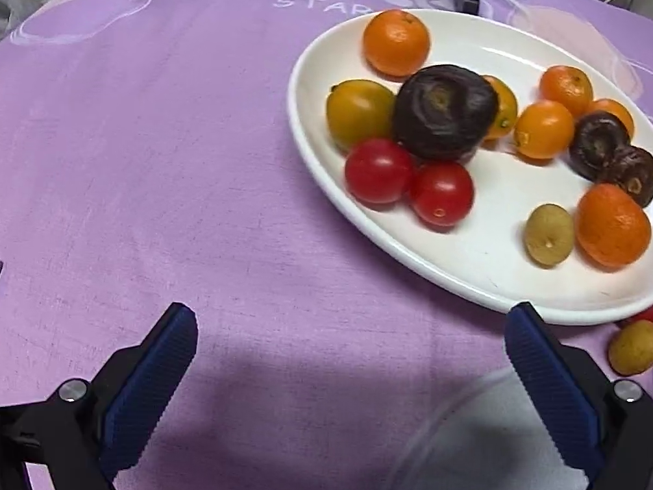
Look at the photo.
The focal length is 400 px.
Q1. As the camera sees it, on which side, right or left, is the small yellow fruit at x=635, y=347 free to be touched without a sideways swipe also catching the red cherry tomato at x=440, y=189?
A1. right

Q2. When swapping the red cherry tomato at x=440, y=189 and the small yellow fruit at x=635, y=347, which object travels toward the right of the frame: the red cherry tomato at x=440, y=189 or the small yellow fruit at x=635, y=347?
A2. the red cherry tomato

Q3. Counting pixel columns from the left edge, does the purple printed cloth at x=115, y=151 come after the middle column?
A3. no

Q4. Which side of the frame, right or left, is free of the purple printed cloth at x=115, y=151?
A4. right

